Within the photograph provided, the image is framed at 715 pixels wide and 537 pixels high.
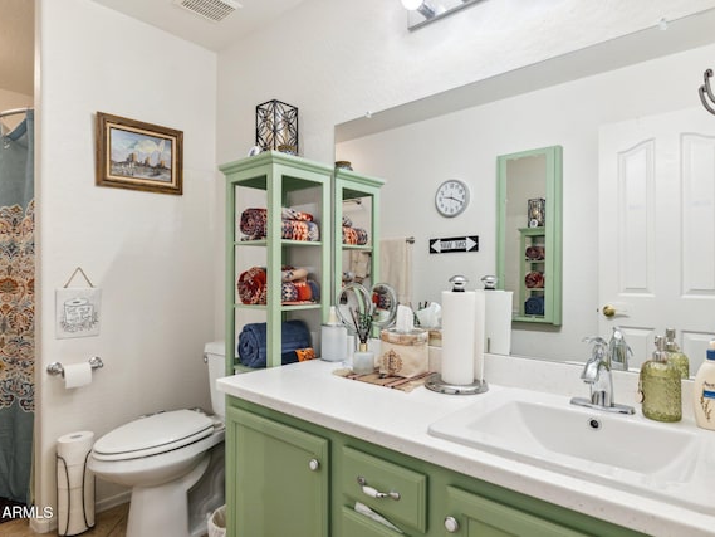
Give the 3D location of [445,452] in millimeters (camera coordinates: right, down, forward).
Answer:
(176, 367, 867)

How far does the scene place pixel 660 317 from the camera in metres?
1.14

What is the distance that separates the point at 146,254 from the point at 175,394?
2.61ft

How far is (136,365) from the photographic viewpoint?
2.31 metres

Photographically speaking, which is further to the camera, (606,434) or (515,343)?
(515,343)

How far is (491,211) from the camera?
56.2 inches

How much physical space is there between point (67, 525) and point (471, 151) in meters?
2.34

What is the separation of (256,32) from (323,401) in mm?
2014

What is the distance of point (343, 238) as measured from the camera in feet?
6.15

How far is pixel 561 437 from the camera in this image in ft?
3.58

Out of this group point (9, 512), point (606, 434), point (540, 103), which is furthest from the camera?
point (9, 512)

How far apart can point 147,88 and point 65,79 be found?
1.26ft

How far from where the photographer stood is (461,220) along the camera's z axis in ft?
4.90

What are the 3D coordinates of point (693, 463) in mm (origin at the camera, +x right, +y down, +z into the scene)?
(664, 385, 849)

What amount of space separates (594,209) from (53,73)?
92.1 inches

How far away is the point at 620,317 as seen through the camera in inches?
46.8

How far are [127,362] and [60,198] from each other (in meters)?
0.87

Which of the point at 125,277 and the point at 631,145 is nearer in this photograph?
the point at 631,145

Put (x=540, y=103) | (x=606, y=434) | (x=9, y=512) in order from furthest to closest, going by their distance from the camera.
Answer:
(x=9, y=512)
(x=540, y=103)
(x=606, y=434)

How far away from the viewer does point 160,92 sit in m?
2.39

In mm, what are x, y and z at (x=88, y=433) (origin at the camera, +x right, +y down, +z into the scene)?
(-1253, 767, 2046)

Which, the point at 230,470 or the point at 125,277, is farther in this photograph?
the point at 125,277

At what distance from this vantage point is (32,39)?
8.55 ft
